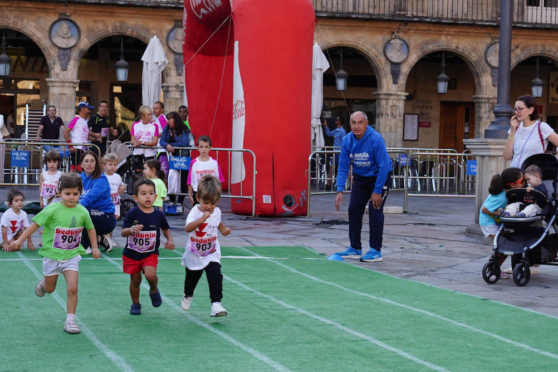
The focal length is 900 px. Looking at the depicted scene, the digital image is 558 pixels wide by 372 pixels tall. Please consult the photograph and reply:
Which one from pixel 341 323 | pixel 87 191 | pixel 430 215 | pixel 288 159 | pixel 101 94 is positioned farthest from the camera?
pixel 101 94

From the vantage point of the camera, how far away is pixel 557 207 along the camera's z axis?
8082 mm

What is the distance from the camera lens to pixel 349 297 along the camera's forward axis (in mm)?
7237

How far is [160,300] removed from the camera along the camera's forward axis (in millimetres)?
6348

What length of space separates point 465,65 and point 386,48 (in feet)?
17.0

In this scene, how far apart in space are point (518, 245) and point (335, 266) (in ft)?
6.16

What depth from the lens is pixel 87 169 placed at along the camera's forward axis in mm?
8929

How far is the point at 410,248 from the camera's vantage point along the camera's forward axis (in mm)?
10544

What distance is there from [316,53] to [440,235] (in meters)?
7.59

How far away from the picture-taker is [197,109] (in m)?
16.4

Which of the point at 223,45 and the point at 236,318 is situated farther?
the point at 223,45

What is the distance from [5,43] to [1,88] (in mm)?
1411

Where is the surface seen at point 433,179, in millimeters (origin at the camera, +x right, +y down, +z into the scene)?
(3221, -133, 18654)

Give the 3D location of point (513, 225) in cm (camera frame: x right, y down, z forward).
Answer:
(210, 36, 803)

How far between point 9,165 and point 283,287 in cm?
899

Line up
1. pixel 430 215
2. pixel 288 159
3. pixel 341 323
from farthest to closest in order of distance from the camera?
pixel 430 215 → pixel 288 159 → pixel 341 323

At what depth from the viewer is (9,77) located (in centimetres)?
2674

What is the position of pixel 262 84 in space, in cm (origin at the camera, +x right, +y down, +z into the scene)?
(-24, -143, 1265)

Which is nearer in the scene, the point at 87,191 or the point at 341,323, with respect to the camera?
the point at 341,323

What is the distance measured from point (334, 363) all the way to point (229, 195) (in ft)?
27.6

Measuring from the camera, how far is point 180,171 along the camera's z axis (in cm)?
1363

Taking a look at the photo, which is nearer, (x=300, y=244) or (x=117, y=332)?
(x=117, y=332)

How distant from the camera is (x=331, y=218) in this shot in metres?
13.6
